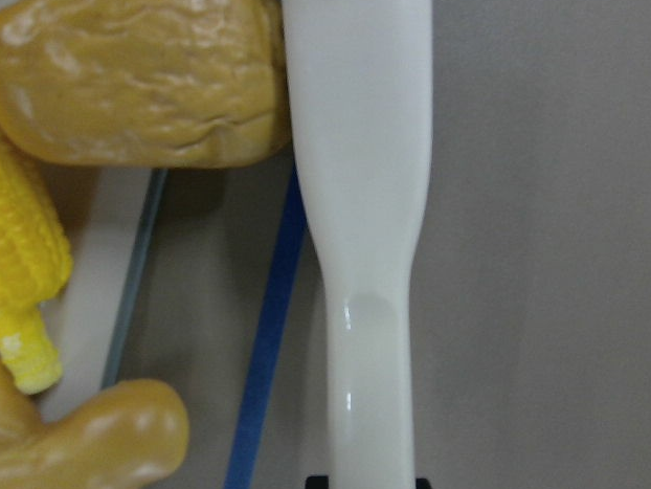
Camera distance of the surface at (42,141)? 13 cm
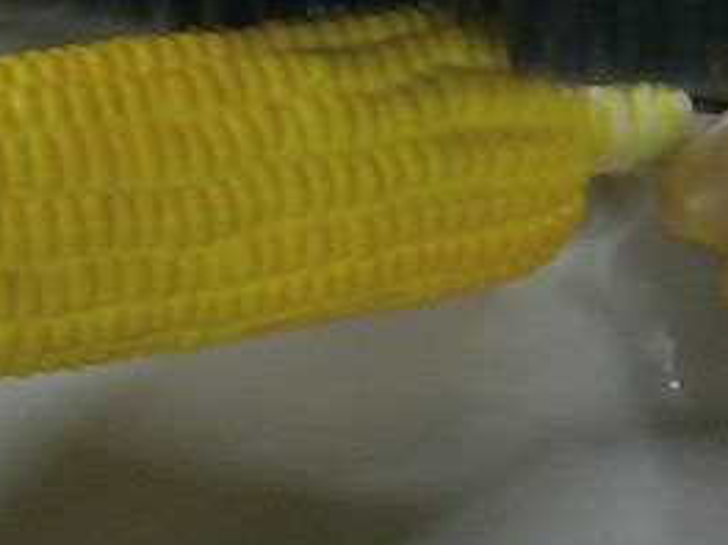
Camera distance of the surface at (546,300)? 24 cm
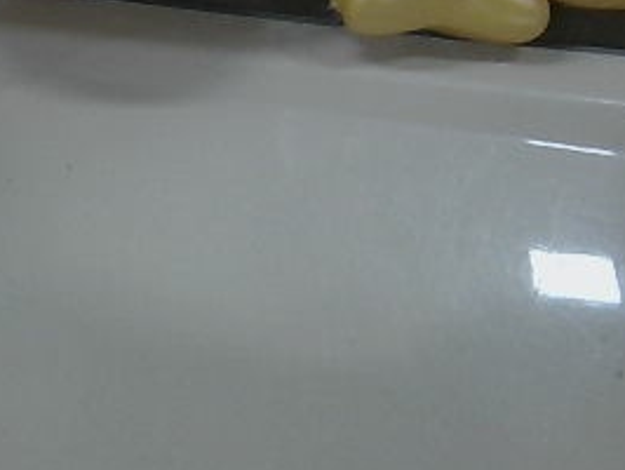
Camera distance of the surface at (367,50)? 25 cm
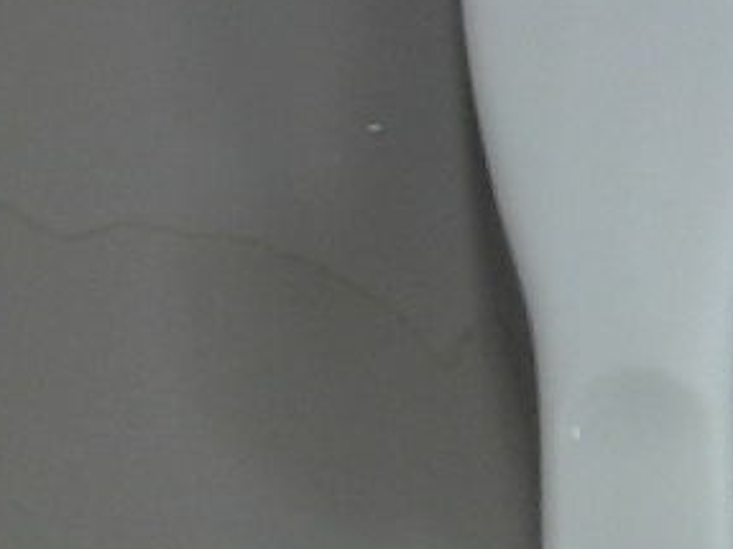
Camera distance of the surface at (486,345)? 20 cm
